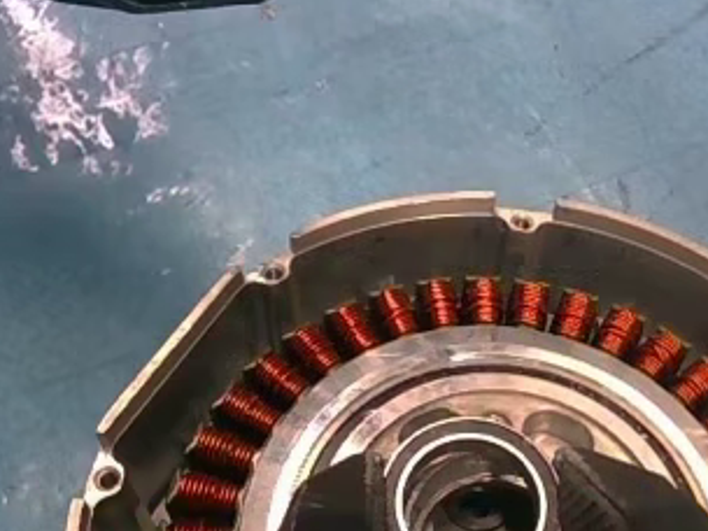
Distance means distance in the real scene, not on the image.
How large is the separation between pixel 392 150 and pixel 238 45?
4.3 centimetres

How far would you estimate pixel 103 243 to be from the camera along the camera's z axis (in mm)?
167

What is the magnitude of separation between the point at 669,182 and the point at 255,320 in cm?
9.2

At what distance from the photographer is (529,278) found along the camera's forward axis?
0.133 meters

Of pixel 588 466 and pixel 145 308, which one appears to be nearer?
pixel 588 466

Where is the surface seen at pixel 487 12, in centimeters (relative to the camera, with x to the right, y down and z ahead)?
(2.9, -5.3, 20.4)

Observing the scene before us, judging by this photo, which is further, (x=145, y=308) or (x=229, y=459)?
(x=145, y=308)

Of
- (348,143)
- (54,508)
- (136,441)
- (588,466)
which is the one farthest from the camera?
(348,143)

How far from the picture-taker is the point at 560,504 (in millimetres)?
95

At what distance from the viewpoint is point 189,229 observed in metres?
0.169

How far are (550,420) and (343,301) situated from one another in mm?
34

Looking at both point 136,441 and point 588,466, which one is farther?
point 136,441

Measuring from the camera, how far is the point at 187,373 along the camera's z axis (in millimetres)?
116

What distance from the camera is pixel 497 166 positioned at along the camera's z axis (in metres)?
0.178

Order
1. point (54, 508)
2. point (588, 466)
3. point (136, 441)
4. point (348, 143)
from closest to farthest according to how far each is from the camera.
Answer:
point (588, 466) < point (136, 441) < point (54, 508) < point (348, 143)

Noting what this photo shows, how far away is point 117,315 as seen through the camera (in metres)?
0.157

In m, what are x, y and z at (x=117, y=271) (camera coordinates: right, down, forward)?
(-0.041, 0.001, 0.163)

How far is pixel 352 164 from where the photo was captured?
17.8cm

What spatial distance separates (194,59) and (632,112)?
0.089 m

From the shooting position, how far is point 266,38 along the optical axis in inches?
7.86

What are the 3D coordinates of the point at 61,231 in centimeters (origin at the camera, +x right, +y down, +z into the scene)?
(-5.2, -0.6, 16.8)

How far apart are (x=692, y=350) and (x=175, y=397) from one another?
0.071 m

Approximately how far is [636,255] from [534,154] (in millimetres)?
56
